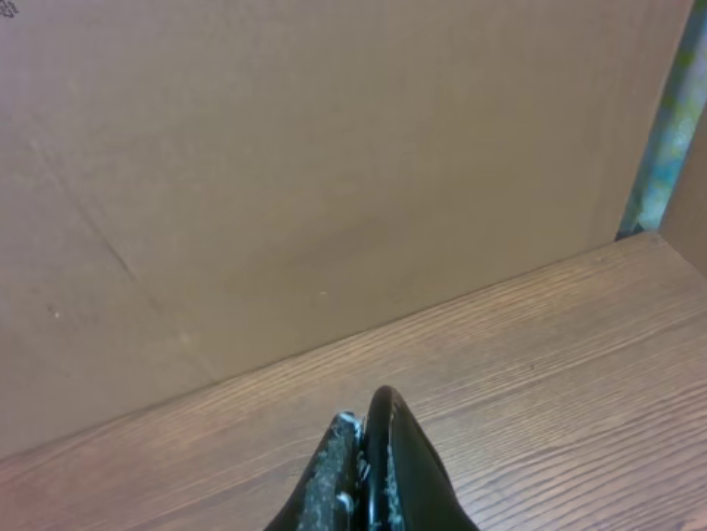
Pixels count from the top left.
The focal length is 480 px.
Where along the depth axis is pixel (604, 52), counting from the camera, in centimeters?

50.1 cm

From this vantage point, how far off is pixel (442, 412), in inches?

24.6 in

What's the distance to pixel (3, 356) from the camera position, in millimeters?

591 mm

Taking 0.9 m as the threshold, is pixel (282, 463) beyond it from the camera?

nope

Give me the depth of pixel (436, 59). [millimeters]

464 mm

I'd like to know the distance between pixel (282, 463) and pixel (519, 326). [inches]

14.9 in

